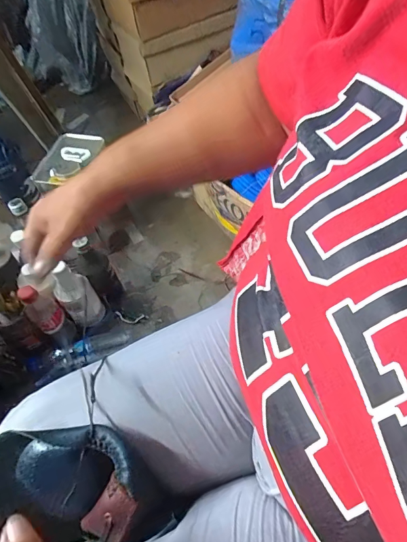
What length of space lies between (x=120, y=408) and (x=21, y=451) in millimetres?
75

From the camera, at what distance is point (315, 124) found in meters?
0.197

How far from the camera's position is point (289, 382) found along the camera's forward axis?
0.212 m

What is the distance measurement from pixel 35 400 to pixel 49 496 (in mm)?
87

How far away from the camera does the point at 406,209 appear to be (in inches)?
6.09

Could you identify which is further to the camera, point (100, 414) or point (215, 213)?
point (215, 213)

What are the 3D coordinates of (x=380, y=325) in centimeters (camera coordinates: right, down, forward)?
(7.1, 2.2, 14.7)

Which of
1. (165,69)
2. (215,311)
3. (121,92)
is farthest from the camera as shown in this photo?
(121,92)

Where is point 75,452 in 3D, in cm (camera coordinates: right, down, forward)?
(-9.4, 13.7, 29.4)

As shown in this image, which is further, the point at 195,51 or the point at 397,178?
the point at 195,51

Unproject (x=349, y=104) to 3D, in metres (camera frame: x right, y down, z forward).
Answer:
(0.073, -0.082, 0.189)

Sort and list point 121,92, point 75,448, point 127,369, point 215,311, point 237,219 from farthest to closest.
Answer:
point 121,92 > point 237,219 > point 215,311 > point 127,369 > point 75,448

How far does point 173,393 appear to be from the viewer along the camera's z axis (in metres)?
0.321

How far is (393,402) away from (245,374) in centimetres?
12.2

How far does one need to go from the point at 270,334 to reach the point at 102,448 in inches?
6.56

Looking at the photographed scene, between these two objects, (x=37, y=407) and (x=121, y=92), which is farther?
(x=121, y=92)

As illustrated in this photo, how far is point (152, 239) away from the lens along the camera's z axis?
3.238 ft

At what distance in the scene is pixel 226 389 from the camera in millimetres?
323

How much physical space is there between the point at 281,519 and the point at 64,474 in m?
0.166

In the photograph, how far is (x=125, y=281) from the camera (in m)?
0.945

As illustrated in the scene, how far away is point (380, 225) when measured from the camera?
15.9 cm

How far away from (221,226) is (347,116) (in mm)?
760

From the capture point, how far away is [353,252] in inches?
6.42
